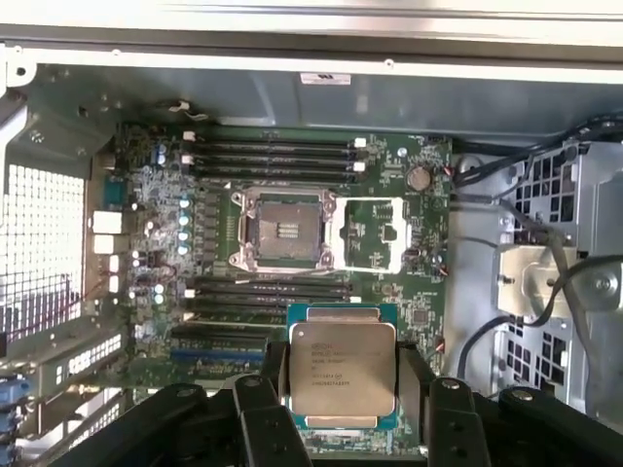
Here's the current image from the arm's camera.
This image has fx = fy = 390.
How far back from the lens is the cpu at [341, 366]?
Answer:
Approximately 6.2 in
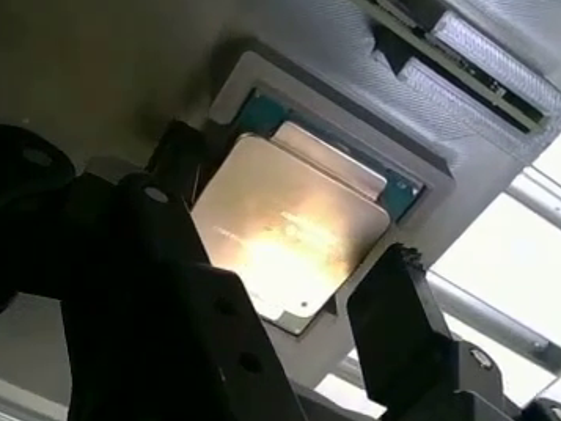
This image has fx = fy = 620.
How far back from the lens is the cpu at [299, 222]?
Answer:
Approximately 5.8 in
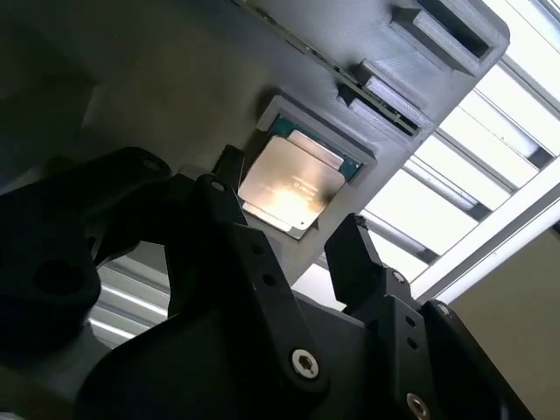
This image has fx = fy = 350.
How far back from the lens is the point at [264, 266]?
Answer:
Approximately 3.2 in
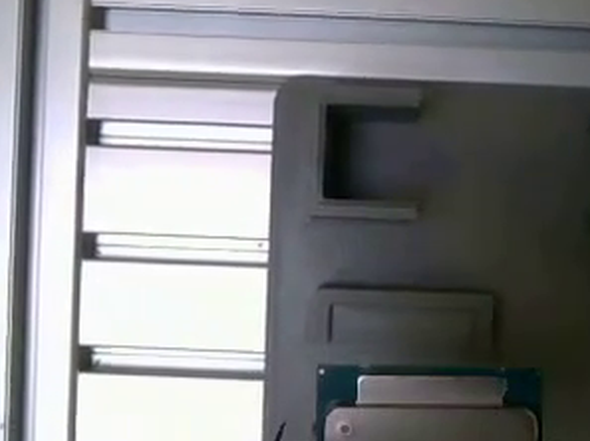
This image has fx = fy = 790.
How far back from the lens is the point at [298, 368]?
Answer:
Approximately 10.5 in
